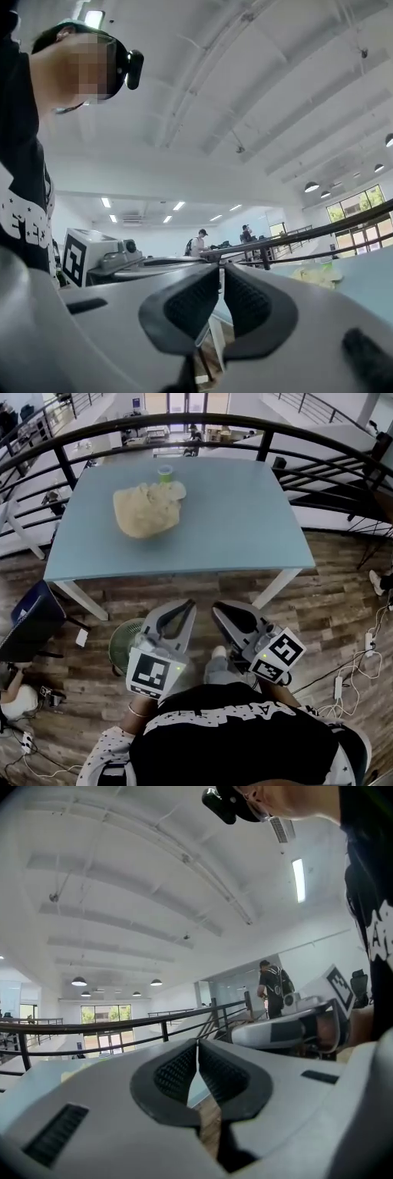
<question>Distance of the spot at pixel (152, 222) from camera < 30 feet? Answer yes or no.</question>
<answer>yes</answer>
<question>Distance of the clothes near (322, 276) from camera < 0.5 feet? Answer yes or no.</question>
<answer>no</answer>
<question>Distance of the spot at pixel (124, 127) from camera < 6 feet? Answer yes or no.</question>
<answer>no</answer>
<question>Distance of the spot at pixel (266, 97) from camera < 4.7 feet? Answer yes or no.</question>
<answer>no</answer>
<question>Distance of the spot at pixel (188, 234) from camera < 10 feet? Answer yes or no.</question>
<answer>no</answer>
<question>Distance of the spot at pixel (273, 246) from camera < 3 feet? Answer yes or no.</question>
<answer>no</answer>
